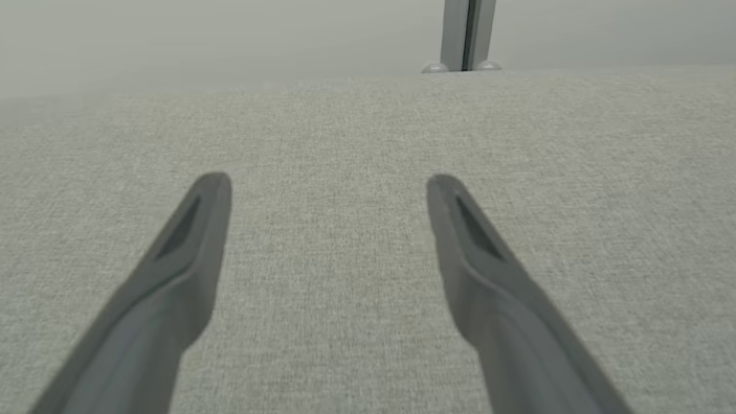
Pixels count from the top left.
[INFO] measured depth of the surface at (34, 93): 68 centimetres
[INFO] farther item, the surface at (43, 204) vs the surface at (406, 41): The surface at (406, 41)
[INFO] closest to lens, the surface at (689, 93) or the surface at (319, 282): The surface at (319, 282)
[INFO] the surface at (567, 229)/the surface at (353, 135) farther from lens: The surface at (353, 135)
